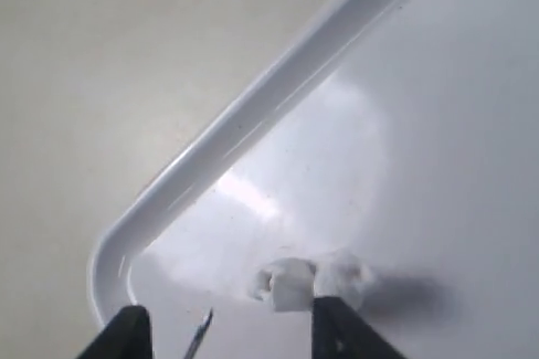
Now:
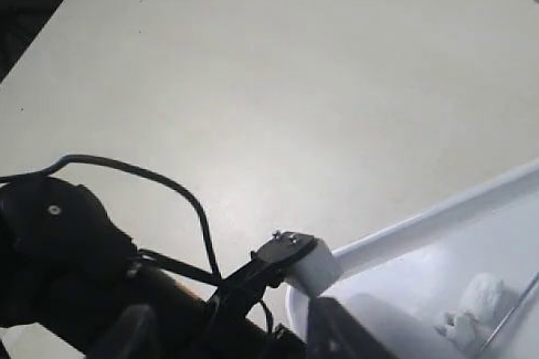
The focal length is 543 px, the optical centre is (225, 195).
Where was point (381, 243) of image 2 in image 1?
[181, 175]
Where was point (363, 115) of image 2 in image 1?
out of view
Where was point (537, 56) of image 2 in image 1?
out of view
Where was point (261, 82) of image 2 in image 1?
out of view
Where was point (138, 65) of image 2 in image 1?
out of view
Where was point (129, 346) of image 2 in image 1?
on the gripper
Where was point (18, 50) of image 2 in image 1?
out of view
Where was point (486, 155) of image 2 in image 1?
out of view
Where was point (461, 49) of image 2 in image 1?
out of view
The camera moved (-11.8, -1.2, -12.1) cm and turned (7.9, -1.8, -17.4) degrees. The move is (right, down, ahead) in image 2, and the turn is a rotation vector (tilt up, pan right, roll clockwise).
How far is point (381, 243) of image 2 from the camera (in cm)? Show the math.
Same point in image 1: (181, 175)
Lens distortion: small
Without the rotation = (181, 175) rotated by (-7.9, 1.8, 17.4) degrees = (194, 239)
Parallax in x = 194 − 381 = -187 px
Pixels from centre = 194 − 225 = -31 px
Depth = (focal length × move right − pixels from centre × move ahead) ÷ parallax = (543 × (-11.8) − (-31) × (-12.1)) ÷ (-187) = (-6407.4 − 375.1) ÷ (-187) = -6782.5 ÷ (-187) = 36.3 cm
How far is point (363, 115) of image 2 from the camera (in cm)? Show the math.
Same point in image 1: out of view, so can't triangulate
Depth ≈ 42.6 cm
